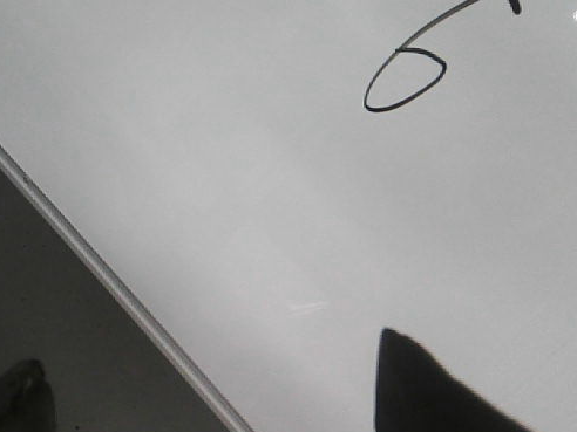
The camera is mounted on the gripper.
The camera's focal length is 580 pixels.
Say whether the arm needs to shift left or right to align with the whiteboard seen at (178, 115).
Left.
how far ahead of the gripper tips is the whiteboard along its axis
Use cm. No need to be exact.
30 centimeters.
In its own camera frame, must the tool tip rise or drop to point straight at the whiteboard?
Up.
